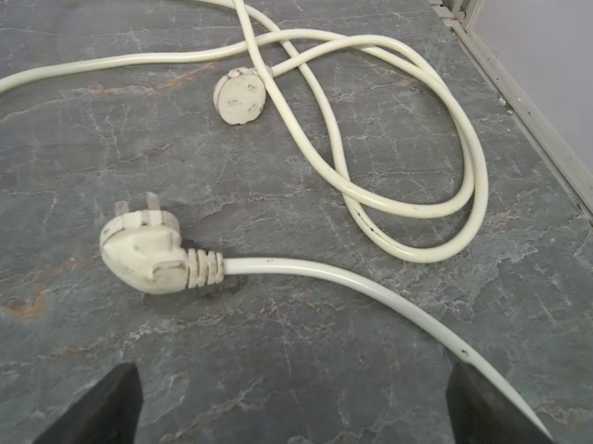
<question>distance left right from fingers to the white plug at pixel x=145, y=255? I need it in cm. Count right as positive.</question>
<answer>-6.2</answer>
<question>How far does the hand need to go straight ahead to be even with the white plug at pixel x=145, y=255? I need it in cm.</question>
<answer>6.5</answer>
